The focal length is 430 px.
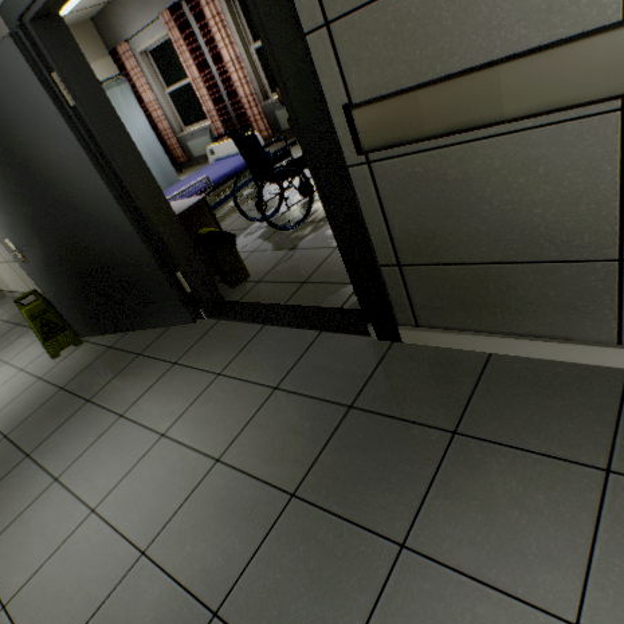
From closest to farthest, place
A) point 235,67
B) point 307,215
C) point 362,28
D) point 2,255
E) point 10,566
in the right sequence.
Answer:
point 362,28 < point 10,566 < point 307,215 < point 2,255 < point 235,67

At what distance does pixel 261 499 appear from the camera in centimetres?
179

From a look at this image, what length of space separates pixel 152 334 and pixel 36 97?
180cm

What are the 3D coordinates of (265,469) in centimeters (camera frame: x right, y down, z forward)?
(-22, 72, 193)

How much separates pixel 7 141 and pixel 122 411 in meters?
1.92

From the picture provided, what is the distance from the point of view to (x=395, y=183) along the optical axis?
1759mm

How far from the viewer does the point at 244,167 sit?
4.75m

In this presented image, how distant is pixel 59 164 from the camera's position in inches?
108

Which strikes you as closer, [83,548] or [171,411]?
[83,548]

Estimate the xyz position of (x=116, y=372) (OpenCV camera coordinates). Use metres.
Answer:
(-1.52, 0.47, 3.22)

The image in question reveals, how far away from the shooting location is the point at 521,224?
1.59 meters

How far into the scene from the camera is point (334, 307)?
2768mm

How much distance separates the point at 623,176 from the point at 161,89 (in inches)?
388

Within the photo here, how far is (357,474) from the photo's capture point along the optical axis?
1.73 metres

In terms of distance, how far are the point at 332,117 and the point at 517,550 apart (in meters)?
1.64

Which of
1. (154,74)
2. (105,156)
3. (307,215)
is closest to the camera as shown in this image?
(105,156)

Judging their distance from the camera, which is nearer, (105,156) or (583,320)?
(583,320)

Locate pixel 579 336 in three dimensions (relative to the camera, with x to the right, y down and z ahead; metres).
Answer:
(1.05, 0.10, 1.75)

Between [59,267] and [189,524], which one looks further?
[59,267]

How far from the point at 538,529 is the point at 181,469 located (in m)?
1.57

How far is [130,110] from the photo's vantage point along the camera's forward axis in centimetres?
534

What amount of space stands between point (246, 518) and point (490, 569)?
93 cm

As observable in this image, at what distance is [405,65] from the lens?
1.47 m
